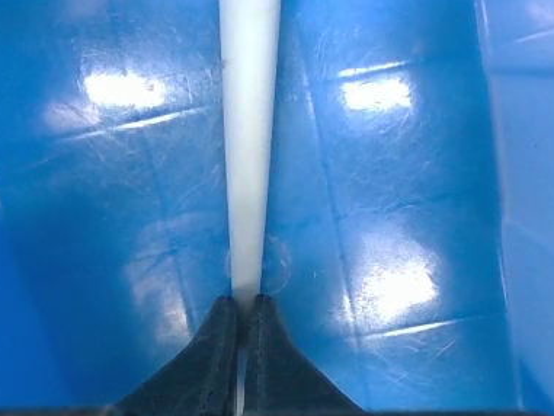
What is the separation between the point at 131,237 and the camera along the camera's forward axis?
0.476ft

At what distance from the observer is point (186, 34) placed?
0.438ft

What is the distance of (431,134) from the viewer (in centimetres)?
13.9

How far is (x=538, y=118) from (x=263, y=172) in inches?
2.38

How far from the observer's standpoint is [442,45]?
13.4 centimetres

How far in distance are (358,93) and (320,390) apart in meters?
0.077

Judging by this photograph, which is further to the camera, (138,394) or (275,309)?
(275,309)

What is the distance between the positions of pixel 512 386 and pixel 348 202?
0.069 meters

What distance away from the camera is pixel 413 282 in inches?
5.80

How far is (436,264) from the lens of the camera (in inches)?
5.75

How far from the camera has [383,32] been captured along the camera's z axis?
133mm

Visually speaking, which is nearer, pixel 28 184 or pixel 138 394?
pixel 138 394

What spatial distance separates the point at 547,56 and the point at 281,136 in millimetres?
60

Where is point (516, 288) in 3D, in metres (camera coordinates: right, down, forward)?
(0.061, 0.020, 0.143)

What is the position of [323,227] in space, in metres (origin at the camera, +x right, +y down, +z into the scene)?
(0.012, 0.005, 0.144)

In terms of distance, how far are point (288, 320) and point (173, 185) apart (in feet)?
0.152

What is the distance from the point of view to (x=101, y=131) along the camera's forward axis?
0.455 feet

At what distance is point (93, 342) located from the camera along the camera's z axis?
0.152 meters

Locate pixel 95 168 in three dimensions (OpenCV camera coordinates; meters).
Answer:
(-0.045, -0.010, 0.141)

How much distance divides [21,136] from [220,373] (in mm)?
83
